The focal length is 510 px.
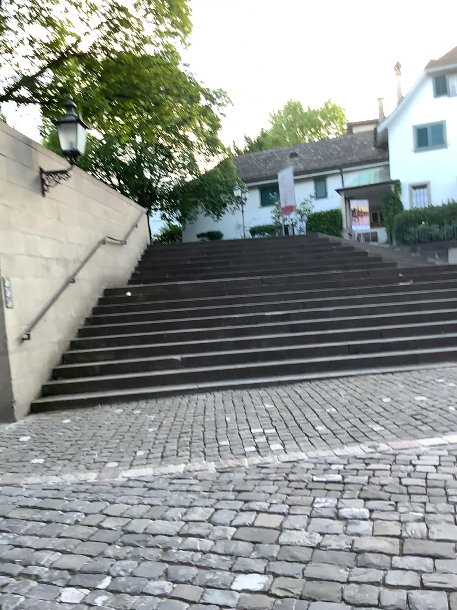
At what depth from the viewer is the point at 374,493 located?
9.90 feet

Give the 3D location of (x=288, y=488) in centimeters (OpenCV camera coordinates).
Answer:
(38, 120, 320)

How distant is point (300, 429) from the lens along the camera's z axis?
441 cm

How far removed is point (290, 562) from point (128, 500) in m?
1.28

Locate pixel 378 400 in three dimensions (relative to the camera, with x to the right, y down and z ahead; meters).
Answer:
(1.48, 1.00, 4.98)

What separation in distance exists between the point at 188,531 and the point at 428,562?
1218 millimetres

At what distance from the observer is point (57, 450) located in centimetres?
438

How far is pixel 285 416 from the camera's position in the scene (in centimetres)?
478

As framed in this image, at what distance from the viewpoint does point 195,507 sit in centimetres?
305

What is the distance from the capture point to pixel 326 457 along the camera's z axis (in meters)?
3.70

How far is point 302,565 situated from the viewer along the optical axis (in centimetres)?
233

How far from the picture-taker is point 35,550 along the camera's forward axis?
8.79 feet

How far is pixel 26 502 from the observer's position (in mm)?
3318

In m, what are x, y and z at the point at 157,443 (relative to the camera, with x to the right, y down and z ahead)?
(-0.61, 1.25, 4.37)
